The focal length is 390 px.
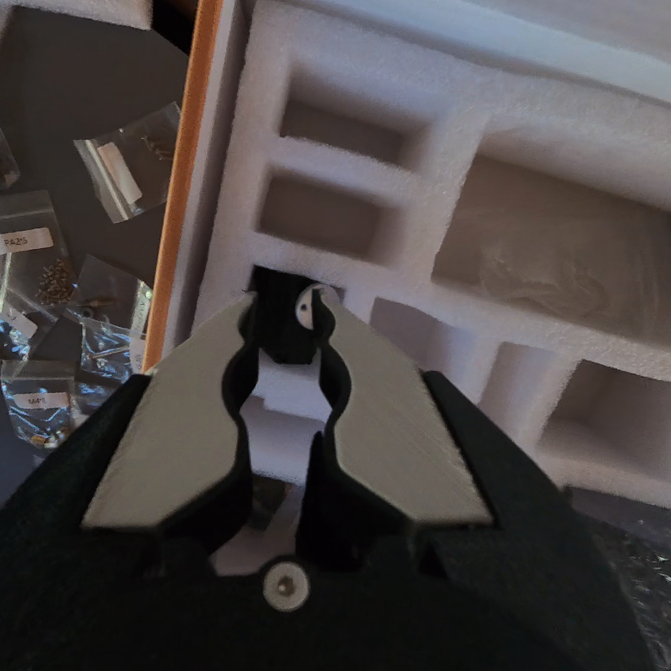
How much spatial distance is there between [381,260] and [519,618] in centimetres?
13.6

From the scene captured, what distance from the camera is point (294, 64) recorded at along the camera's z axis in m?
0.14

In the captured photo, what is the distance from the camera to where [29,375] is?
0.21 m

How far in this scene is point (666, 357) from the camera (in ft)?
0.60

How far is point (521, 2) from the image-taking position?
0.398 feet

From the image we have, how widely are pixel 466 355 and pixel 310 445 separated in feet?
0.26

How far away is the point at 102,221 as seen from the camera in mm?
198

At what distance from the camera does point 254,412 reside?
170mm

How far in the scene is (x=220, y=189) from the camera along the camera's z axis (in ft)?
0.49

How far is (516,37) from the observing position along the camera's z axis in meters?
0.13

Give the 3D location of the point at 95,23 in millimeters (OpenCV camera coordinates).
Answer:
(-114, -147, 173)

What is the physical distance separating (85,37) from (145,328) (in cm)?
14.3

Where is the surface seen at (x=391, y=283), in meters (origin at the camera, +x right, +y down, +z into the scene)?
(0.021, -0.021, 0.160)

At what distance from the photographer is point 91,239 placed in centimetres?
20.0

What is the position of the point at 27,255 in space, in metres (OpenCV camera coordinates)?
(-0.170, -0.044, 0.196)
